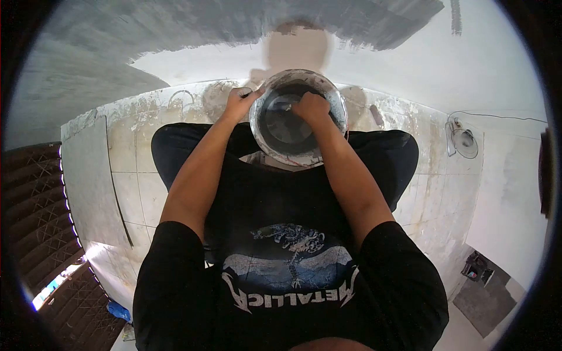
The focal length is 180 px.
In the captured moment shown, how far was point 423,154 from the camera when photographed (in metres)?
0.990

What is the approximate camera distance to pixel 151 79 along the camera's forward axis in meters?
0.729

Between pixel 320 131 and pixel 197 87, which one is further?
pixel 197 87

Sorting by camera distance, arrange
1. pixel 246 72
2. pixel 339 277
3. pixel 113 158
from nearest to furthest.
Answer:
pixel 339 277 → pixel 246 72 → pixel 113 158

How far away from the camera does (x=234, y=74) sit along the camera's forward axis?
0.835m

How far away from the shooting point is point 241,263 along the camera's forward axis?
0.256 metres

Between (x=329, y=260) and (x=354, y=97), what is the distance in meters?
0.954

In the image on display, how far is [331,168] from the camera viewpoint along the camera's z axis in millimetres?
390

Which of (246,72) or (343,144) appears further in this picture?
(246,72)

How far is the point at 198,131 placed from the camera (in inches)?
18.27

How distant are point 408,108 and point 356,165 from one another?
1.017m

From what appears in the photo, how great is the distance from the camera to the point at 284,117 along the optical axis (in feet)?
2.229

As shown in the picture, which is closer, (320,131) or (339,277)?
(339,277)

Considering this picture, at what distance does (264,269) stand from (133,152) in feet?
3.931

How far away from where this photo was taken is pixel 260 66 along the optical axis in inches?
29.80

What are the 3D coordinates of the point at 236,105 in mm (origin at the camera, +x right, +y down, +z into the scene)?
(-107, -170, 426)

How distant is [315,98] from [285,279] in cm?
42.7

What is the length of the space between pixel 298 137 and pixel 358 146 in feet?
0.812

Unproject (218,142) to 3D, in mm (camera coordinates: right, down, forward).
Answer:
(-138, -70, 398)

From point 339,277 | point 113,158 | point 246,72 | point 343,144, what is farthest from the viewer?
point 113,158

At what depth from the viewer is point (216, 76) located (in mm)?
850

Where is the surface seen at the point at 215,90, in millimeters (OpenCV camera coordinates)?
(-356, -468, 897)

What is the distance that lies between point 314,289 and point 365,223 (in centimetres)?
17.1
